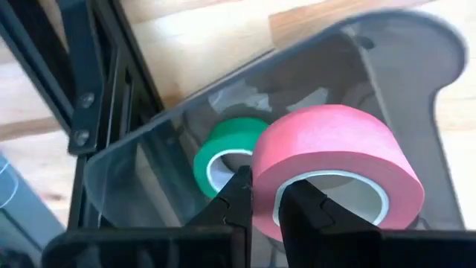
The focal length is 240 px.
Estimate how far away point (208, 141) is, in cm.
15.2
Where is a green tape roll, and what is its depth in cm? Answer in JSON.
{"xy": [233, 136], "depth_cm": 14.7}
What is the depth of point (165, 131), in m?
0.17
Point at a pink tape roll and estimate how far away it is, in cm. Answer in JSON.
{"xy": [329, 146], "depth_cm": 7.8}
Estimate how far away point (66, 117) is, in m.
0.16
